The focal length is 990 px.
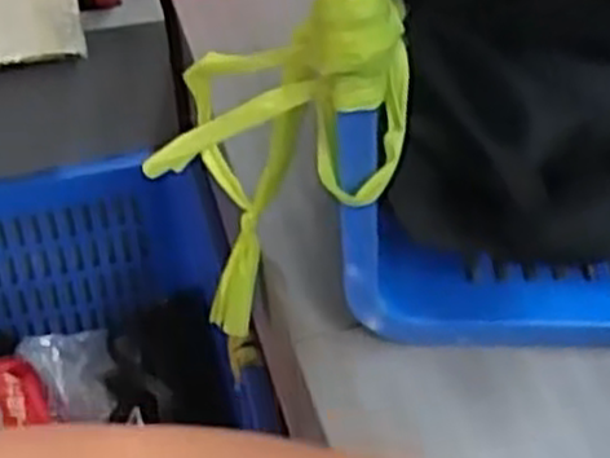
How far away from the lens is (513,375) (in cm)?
53.4

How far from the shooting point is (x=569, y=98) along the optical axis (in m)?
0.522

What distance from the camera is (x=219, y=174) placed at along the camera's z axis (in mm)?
600

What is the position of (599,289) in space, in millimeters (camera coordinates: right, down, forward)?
(161, 32, 550)

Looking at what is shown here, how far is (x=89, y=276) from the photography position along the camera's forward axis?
945 millimetres

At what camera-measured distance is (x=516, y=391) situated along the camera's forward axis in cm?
53.2

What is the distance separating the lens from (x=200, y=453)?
37.5 centimetres

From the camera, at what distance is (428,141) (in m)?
0.508

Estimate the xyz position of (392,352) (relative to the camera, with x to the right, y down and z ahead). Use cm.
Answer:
(4.7, 6.7, 54.7)

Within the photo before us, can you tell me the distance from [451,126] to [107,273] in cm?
51.9

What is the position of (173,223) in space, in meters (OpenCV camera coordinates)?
(-0.124, -0.006, 0.919)

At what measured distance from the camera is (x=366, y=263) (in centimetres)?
50.6

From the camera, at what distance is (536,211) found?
1.724 feet
